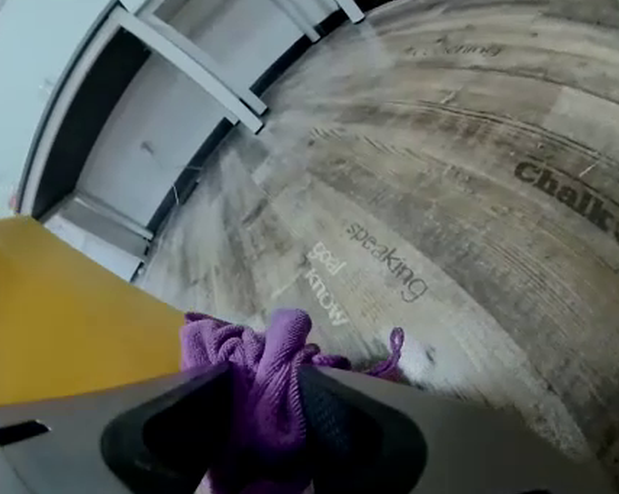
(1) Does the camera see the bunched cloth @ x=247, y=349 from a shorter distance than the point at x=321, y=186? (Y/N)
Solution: Y.
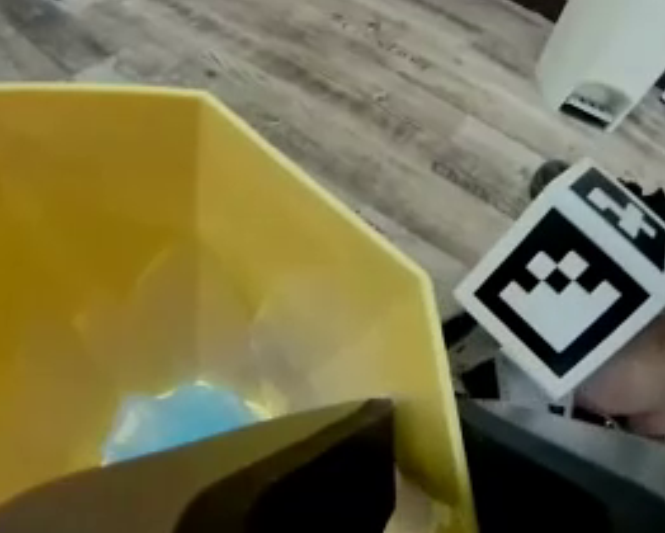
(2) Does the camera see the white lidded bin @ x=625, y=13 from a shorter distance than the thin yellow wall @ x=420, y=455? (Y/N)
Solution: N.
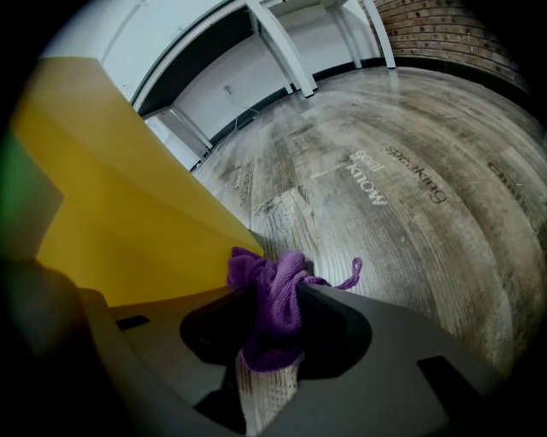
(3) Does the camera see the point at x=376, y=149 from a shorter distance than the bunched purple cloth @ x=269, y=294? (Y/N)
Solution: N.
